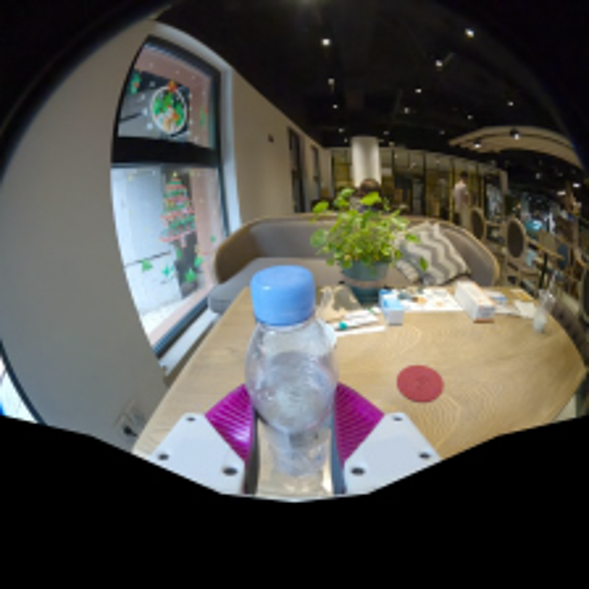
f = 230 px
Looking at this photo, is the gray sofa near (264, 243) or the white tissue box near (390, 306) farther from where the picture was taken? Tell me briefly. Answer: My answer is the gray sofa.
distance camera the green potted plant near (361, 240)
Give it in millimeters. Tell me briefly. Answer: The green potted plant near (361, 240) sits about 542 mm away.
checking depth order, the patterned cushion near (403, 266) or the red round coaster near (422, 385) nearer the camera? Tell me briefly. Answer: It's the red round coaster.
